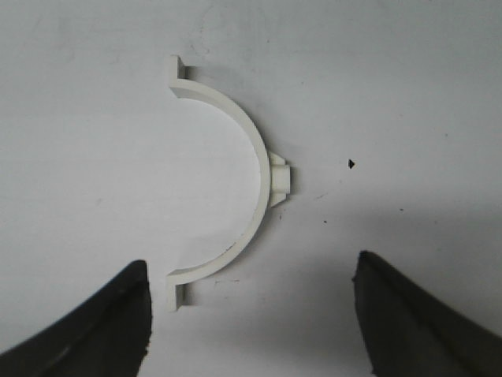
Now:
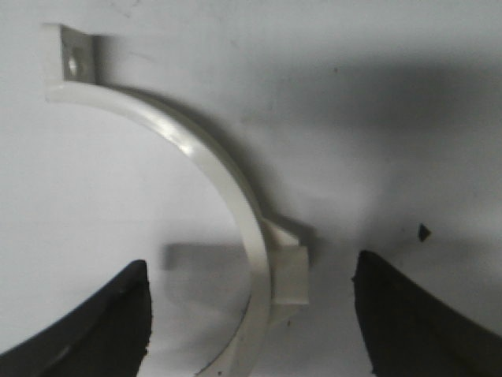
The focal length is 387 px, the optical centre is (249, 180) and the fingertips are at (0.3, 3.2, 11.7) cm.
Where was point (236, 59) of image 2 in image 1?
[254, 78]
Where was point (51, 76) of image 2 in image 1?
[172, 76]
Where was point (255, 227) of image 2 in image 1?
[264, 148]
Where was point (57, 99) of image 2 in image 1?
[174, 86]
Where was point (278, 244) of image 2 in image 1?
[274, 163]
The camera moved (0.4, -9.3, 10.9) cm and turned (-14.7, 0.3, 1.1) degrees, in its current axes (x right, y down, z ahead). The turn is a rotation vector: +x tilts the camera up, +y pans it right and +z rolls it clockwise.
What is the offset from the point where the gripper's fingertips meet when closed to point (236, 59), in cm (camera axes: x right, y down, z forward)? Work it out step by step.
Same point in image 1: (254, 78)
Lens distortion: small
Without the rotation = (254, 78) rotated by (14.7, -0.3, -1.1) degrees = (249, -39)
Shift in y = -39 - 59 = -98 px
Pixels from centre = -39 - 180 = -219 px
Depth = (focal length * move down - pixels from centre * move ahead) / shift = (387 * (-9.3) - (-219) * 10.9) / (-98) = (-3599.1 - (-2387.1)) / (-98) = -1212 / (-98) = 12.4 cm
Right of the camera = (x - centre x) * depth / focal length = (236 - 249) * 12.4 / 387 = -0.4 cm
Down from the camera = (y - centre y) * depth / focal length = (59 - 180) * 12.4 / 387 = -3.9 cm
From the fingertips = (right, down, depth) - fingertips = (-0.4, -3.9, 12.4) - (0.3, 3.2, 11.7) = (-0.7, -7.1, 0.7) cm
Between the fingers? no
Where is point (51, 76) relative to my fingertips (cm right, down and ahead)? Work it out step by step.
Same point in image 1: (172, 76)
Lens distortion: small
Without the rotation = (172, 76) rotated by (14.7, -0.3, -1.1) degrees = (158, -40)
Shift in y = -40 - 76 = -116 px
Pixels from centre = -40 - 180 = -220 px
Depth = (focal length * move down - pixels from centre * move ahead) / shift = (387 * (-9.3) - (-220) * 10.9) / (-116) = (-3599.1 - (-2398)) / (-116) = -1201.1 / (-116) = 10.4 cm
Right of the camera = (x - centre x) * depth / focal length = (51 - 249) * 10.4 / 387 = -5.3 cm
Down from the camera = (y - centre y) * depth / focal length = (76 - 180) * 10.4 / 387 = -2.8 cm
From the fingertips = (right, down, depth) - fingertips = (-5.3, -2.8, 10.4) - (0.3, 3.2, 11.7) = (-5.6, -6.0, -1.3) cm
Between the fingers? no
